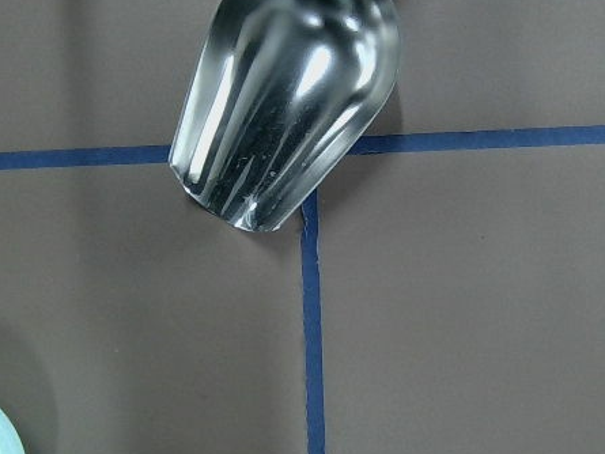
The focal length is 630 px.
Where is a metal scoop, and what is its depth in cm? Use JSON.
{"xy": [295, 74], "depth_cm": 32.8}
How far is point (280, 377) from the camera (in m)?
0.355
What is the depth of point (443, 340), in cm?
34.9
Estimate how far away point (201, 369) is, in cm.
35.7
